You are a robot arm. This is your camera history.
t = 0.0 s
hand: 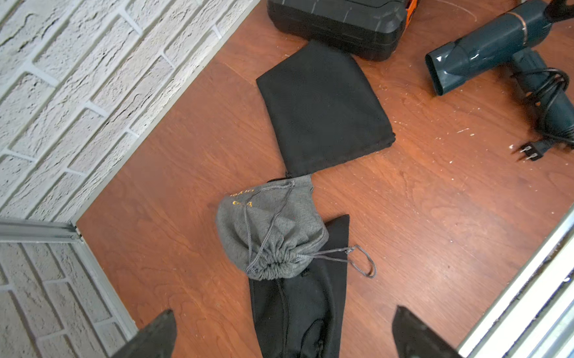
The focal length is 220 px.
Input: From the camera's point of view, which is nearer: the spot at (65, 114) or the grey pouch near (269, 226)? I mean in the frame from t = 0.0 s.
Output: Pretty sure it's the grey pouch near (269, 226).
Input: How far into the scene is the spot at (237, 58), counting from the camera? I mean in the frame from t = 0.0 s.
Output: Roughly 21.3 inches from the viewpoint.
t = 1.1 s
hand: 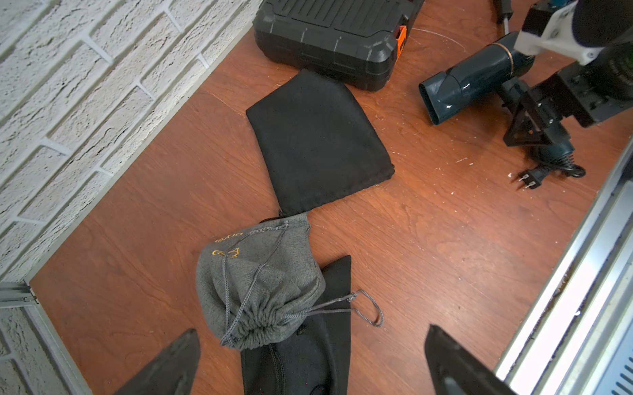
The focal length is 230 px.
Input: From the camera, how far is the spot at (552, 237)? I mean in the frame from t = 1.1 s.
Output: Roughly 13.1 inches from the viewpoint.
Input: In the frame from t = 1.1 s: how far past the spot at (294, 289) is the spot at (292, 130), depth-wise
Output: The spot at (292, 130) is 7.6 inches farther back.
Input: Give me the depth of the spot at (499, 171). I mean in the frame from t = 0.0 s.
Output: Close to 14.1 inches.
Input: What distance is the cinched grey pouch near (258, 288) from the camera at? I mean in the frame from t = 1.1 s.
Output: That's 8.9 inches.
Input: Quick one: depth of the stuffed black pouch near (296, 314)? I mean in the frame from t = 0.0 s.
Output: Roughly 11.7 inches.
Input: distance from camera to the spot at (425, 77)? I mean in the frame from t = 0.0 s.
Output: Its depth is about 16.6 inches.
